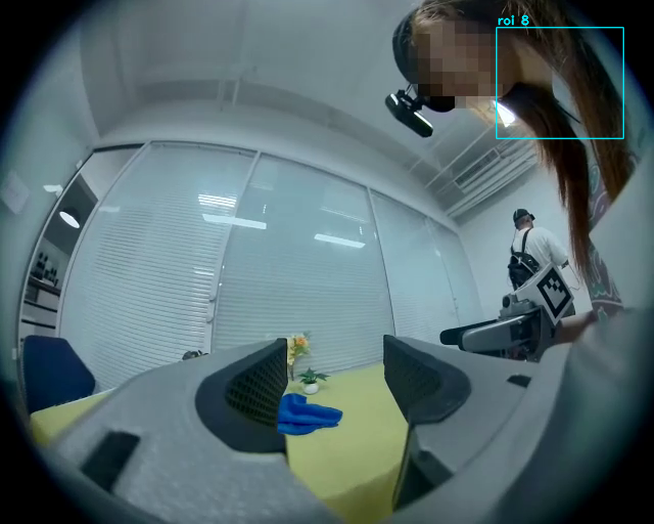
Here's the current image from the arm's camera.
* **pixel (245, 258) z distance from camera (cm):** 75.4
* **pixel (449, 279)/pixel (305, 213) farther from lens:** pixel (449, 279)
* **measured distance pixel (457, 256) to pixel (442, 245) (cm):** 44.2
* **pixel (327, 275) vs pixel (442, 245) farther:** pixel (442, 245)
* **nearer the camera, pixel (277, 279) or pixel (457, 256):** pixel (277, 279)
